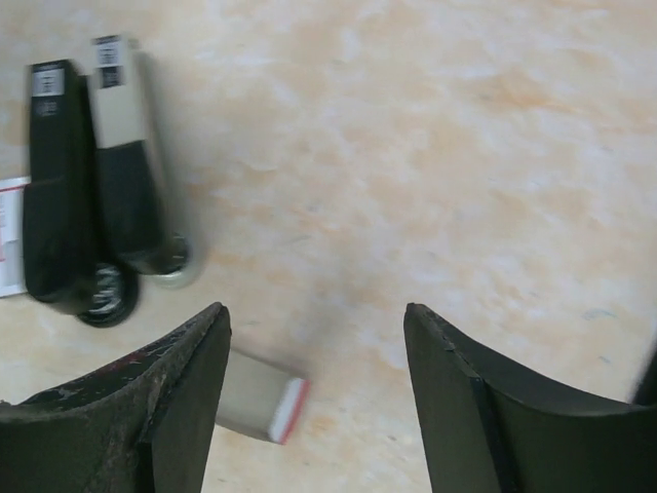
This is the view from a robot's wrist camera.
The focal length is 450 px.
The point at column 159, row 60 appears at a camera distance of 0.291 m.
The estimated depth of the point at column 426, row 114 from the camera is 0.289 m.
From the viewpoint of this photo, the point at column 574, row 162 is 0.286 m away.
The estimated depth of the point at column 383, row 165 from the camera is 0.282 m.
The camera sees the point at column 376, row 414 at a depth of 0.258 m.
